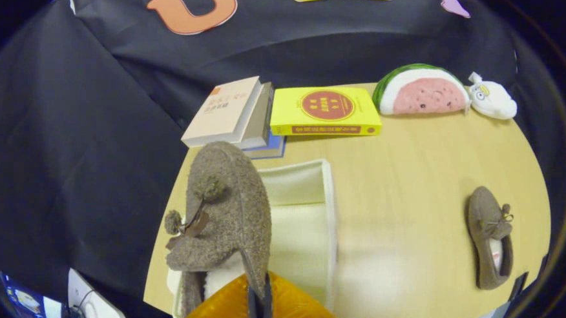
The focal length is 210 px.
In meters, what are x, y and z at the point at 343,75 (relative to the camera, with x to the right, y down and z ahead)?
(0.232, -0.370, 0.709)

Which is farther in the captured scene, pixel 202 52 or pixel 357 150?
pixel 202 52

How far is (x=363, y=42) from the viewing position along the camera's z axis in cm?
57.7

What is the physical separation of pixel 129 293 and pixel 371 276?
103.1 cm

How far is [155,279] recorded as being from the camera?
0.348 metres

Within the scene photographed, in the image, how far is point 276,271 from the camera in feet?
1.022

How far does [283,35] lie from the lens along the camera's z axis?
0.602 metres

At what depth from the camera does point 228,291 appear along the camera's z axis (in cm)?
9.7

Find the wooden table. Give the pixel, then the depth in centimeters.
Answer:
(404, 203), 34.4 centimeters

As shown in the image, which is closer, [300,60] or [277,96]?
[277,96]

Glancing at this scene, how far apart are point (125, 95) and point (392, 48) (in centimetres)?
108.3

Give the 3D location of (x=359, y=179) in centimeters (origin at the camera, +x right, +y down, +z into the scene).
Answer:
(15.8, 4.5, 40.7)

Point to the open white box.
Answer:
(329, 229)

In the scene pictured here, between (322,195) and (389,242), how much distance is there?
0.519 ft

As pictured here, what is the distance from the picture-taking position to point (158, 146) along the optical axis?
2.746ft

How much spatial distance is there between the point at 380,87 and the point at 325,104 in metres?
0.166

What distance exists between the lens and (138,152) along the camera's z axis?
0.751 m

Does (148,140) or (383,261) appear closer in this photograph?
(383,261)

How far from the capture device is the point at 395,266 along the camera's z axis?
0.268 meters
